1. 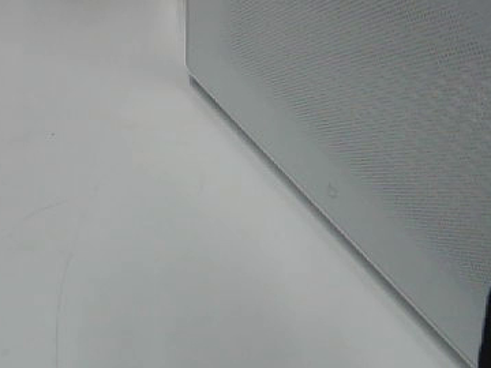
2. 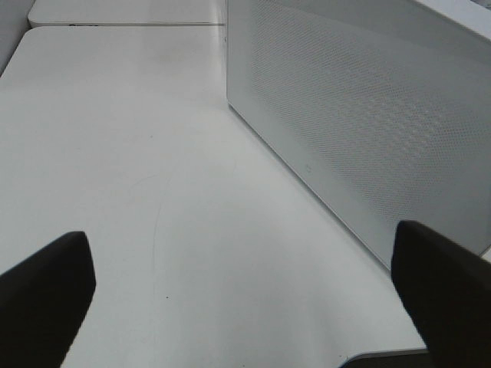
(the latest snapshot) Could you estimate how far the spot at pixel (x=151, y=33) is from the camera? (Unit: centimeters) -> 66.7 cm
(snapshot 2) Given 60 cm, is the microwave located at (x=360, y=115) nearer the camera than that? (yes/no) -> yes
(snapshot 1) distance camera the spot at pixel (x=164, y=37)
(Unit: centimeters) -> 58.3 cm
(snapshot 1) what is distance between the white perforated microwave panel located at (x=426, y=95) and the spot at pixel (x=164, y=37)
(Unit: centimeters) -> 30.8 cm
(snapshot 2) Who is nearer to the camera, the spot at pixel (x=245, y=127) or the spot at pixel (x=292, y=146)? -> the spot at pixel (x=292, y=146)
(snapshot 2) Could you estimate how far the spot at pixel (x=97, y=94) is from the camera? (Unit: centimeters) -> 55.5 cm
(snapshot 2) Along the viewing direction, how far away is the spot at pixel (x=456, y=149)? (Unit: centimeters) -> 26.4 cm
